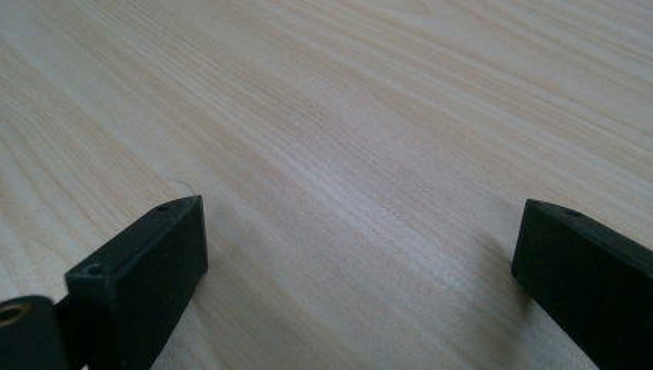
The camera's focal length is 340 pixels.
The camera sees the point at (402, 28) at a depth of 14.6 cm.
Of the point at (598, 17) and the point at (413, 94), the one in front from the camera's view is the point at (413, 94).
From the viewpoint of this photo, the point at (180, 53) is 14.0 cm away.
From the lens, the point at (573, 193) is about 10.9 cm away.
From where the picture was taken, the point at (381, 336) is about 9.0 cm away.
